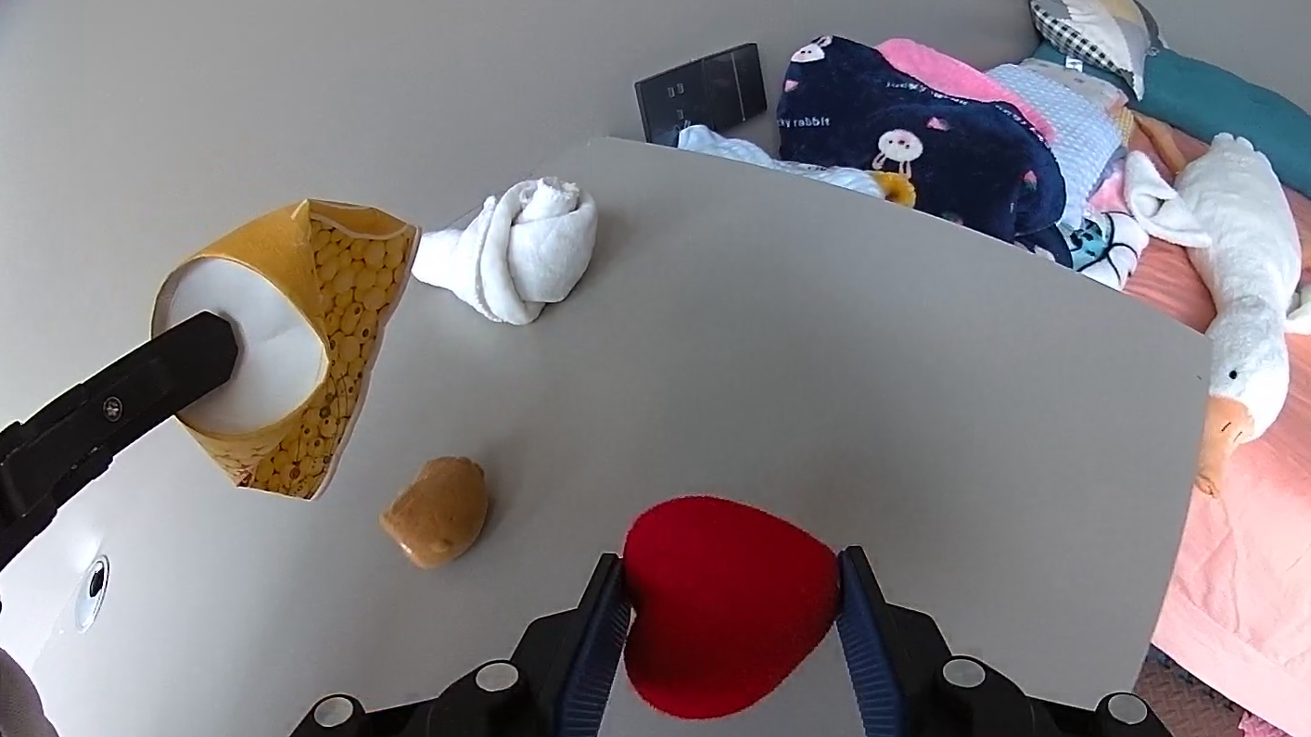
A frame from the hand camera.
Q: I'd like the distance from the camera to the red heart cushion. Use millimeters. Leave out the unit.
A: 103
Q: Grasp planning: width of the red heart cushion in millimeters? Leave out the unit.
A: 39
